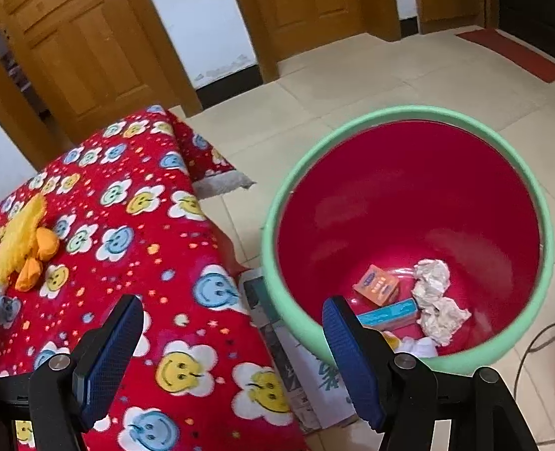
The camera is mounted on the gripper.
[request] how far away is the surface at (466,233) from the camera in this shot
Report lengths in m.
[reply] about 0.319 m
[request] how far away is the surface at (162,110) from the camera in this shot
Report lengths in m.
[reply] about 0.394 m
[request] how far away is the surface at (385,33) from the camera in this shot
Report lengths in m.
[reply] about 1.610 m
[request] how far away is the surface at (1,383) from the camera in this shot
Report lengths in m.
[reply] about 0.052 m
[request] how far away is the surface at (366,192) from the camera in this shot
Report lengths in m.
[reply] about 0.334 m
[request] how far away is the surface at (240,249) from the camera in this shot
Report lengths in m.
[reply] about 0.905 m
